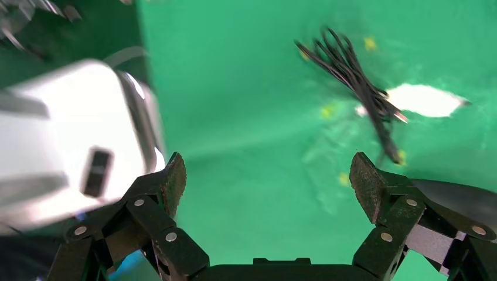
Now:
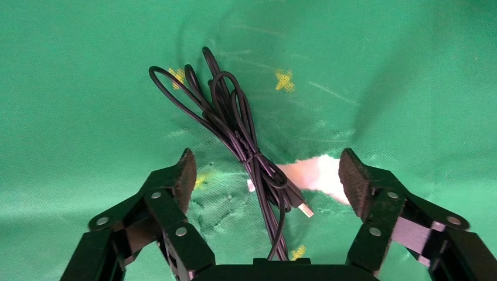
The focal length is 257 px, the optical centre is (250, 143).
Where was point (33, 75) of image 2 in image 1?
[219, 65]
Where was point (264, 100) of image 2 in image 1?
[359, 56]
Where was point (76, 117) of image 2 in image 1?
[245, 85]
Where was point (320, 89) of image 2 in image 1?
[393, 43]
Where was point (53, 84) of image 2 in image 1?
[231, 67]
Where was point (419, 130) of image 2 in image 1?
[466, 57]
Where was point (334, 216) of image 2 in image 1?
[420, 123]
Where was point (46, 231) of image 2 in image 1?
[227, 162]
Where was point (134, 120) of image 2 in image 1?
[280, 81]
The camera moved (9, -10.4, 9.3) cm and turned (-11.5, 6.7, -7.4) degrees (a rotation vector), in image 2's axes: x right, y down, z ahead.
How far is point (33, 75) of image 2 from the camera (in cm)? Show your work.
Match in image 1: (219, 65)
Lens distortion: small
Corrected for the turn = (219, 65) rotated by (11.5, -6.7, 7.4) degrees = (199, -4)
Disparity in x = 199 - 33 = 166 px
Pixels from centre = 199 - 250 = -51 px
Depth = (focal length * move right - pixels from centre * move ahead) / disparity = (257 * 9 - (-51) * 9.3) / 166 = (2313 - (-474.3)) / 166 = 2787.3 / 166 = 16.8 cm
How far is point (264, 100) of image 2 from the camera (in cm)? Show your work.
Match in image 1: (359, 56)
Lens distortion: small
Corrected for the turn = (359, 56) rotated by (11.5, -6.7, 7.4) degrees = (347, 13)
Disparity in y = 13 - 100 = -87 px
Pixels from centre = 13 - 143 = -130 px
Depth = (focal length * move down - pixels from centre * move ahead) / disparity = (257 * (-10.4) - (-130) * 9.3) / (-87) = (-2672.8 - (-1209)) / (-87) = -1463.8 / (-87) = 16.8 cm
